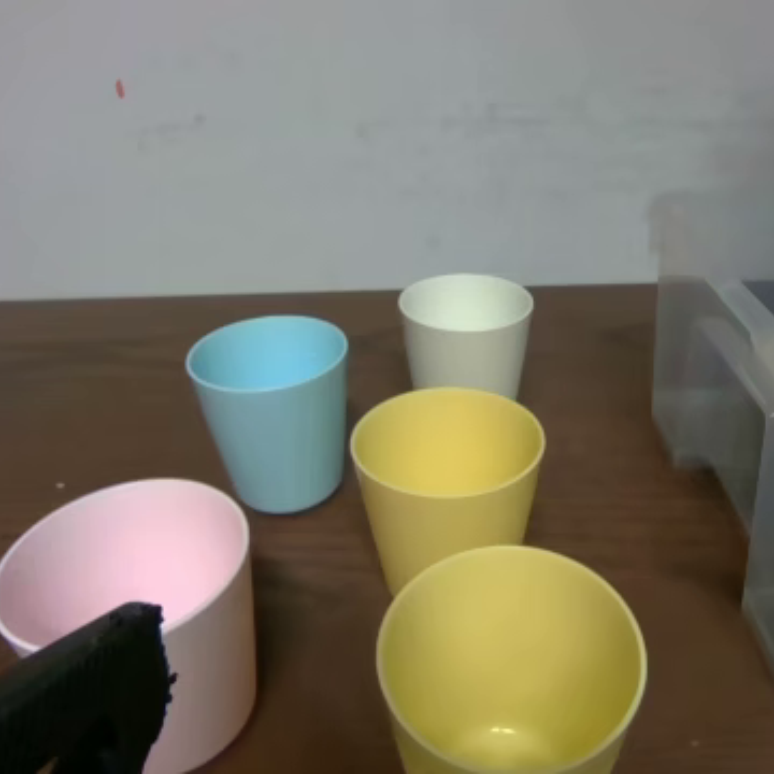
[INFO] distance from camera to the pink cup at pixel x=149, y=540: 10 in.
[INFO] lateral move to align with the light blue cup at pixel x=269, y=364: 4 in to the left.
[INFO] sideways alignment to the pink cup at pixel x=149, y=540: 5 in to the left.
[INFO] fingertip distance (the yellow cup at pixel x=446, y=443): 9 in.
